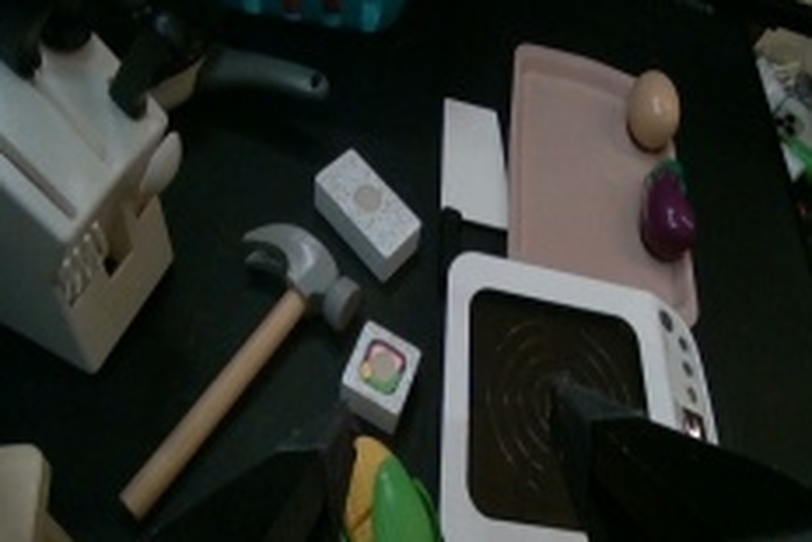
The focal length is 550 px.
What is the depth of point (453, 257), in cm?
37.8
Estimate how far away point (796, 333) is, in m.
0.43
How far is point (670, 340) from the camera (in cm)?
35.4
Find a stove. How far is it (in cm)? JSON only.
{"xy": [572, 368], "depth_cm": 33.4}
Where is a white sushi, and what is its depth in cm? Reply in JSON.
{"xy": [369, 211], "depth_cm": 36.4}
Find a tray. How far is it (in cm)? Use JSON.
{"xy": [554, 124], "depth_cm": 46.8}
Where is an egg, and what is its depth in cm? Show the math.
Position in the image: (652, 110)
Opposite edges: (628, 111), (680, 111)
Size in pixels = 680 - 628 = 52 px
Actual size: about 4.2 cm
Depth = focal length * actual size / size in pixels = 550 * 4.2 / 52 = 44.4 cm
